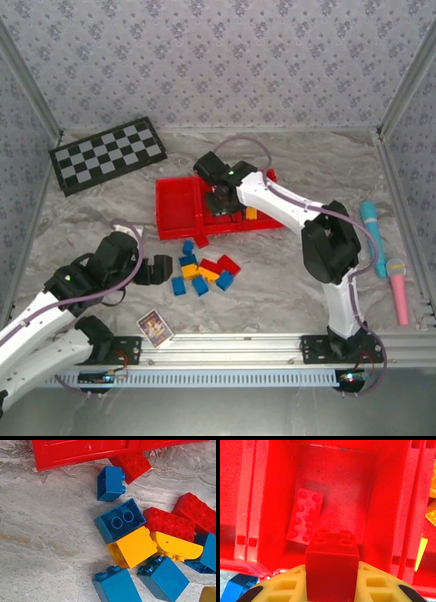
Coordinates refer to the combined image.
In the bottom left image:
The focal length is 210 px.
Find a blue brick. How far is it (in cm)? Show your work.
Location: (116, 591)
Edge pixels: (100, 599), (133, 583)
Size in pixels = sqrt((133 - 100)^2 + (599 - 583)^2) = 37 px
Physical size: about 3.9 cm
Depth = focal length * physical size / size in pixels = 210 * 3.9 / 37 = 22.1 cm
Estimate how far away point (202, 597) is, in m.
0.09
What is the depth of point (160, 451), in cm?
29.3
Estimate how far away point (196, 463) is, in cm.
30.6
